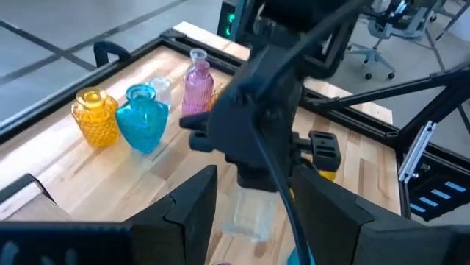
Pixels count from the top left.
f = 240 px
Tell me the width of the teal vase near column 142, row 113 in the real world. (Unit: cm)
8.0 cm.

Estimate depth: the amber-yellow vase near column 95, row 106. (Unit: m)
0.393 m.

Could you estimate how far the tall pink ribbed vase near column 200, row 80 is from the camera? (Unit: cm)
49.3 cm.

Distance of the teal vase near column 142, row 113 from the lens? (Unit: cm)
39.2 cm.

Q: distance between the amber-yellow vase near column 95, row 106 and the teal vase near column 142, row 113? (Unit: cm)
8.0 cm.

